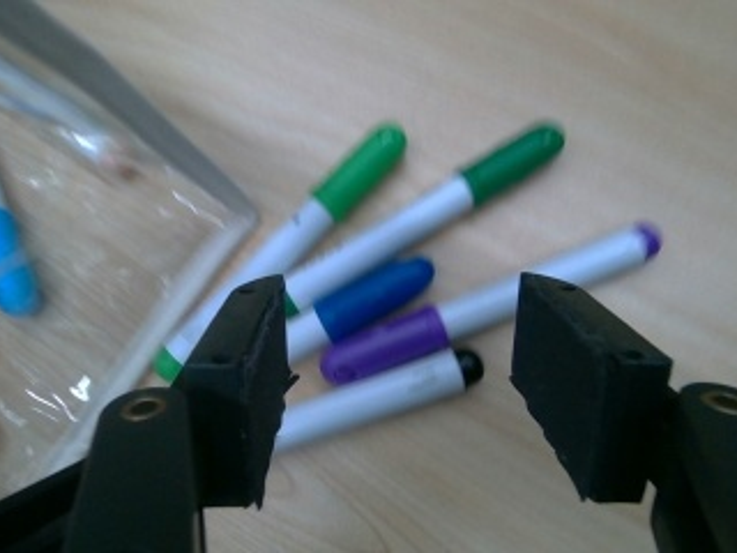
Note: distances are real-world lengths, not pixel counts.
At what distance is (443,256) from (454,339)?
0.112 ft

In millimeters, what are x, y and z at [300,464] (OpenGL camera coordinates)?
(-25, -70, -186)

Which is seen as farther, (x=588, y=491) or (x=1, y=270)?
(x=1, y=270)

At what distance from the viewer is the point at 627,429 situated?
0.073 meters

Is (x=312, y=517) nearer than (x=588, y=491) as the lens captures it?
No

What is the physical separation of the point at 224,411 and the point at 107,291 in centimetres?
16.4

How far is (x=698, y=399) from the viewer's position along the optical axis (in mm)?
69

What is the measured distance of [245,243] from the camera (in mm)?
210

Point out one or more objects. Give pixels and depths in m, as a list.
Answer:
- white purple-capped marker [468, 312]: 0.185 m

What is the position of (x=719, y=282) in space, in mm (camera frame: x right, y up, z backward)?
(136, -2, -195)

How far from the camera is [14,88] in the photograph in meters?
0.222

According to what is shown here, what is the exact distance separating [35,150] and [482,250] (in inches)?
8.15

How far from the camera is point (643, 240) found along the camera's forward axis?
0.613ft

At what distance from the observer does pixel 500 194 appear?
0.209m

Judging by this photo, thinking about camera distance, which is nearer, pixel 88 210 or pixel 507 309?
pixel 507 309

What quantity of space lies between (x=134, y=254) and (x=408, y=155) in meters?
0.125

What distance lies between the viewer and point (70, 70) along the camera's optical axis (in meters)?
0.115

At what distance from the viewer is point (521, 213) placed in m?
0.207
